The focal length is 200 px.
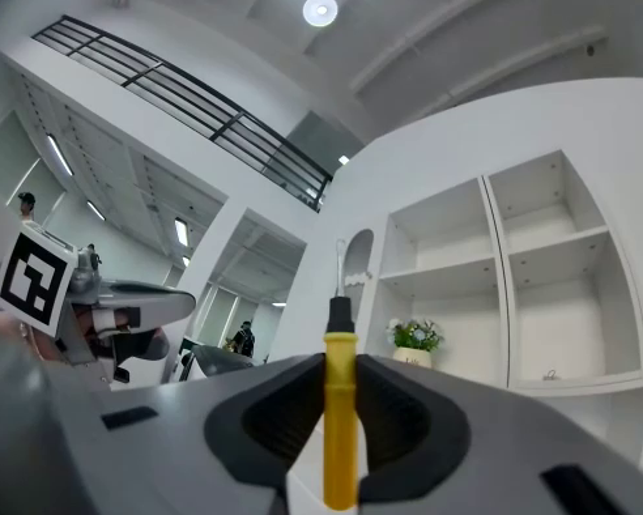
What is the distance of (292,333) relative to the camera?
1.556m

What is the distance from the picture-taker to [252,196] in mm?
2021

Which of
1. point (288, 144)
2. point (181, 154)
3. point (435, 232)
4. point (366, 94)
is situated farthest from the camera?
point (366, 94)

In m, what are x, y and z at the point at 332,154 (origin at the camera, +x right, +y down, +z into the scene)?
(0.220, -2.365, 4.248)

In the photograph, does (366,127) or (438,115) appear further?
(366,127)

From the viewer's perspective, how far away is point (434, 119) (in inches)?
53.11

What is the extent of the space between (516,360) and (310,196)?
107.47 inches

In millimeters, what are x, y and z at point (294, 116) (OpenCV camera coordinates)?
(-518, -2458, 3058)

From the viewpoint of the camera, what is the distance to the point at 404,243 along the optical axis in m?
0.839

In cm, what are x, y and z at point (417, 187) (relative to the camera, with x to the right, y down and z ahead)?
(59.9, -44.7, 111.8)

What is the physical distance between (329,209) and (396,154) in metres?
0.940

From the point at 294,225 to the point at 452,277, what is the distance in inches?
74.64

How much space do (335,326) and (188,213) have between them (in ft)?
11.687

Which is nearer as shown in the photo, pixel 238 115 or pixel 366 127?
pixel 238 115

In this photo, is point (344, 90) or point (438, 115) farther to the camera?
point (344, 90)

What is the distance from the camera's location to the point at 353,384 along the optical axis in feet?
0.327

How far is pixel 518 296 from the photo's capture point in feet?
1.403

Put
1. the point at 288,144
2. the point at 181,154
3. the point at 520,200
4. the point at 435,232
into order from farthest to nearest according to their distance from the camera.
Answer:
1. the point at 288,144
2. the point at 181,154
3. the point at 435,232
4. the point at 520,200

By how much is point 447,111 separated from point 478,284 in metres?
1.616

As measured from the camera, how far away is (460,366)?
0.502 meters

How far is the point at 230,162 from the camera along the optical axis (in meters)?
1.959

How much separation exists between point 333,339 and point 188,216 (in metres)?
3.555

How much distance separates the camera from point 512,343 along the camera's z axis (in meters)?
0.273
